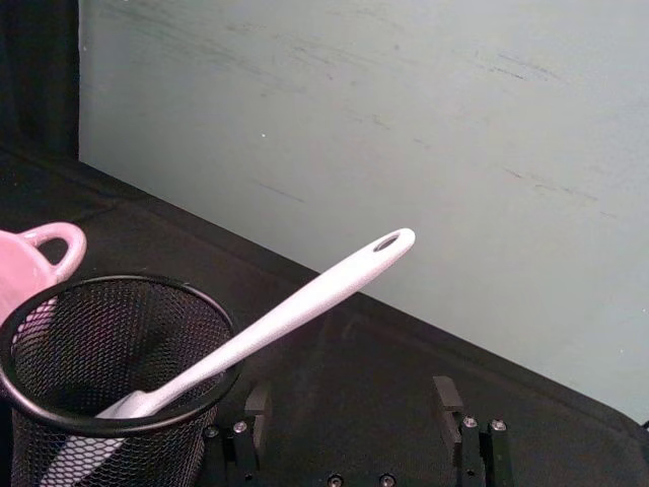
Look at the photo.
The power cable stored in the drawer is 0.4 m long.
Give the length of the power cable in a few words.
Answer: 0.4 m
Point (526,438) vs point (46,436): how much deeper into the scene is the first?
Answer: approx. 19.3 centimetres
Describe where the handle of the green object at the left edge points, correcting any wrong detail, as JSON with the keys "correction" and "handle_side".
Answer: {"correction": "the object with a handle at the left edge is pink, not green", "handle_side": "right"}
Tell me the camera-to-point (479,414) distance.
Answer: approx. 33.2 centimetres
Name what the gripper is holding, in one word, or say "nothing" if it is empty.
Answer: Nothing
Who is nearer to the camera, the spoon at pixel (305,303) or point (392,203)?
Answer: the spoon at pixel (305,303)
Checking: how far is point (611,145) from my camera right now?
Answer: approx. 58.2 centimetres
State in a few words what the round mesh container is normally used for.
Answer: Holding pens or utensils
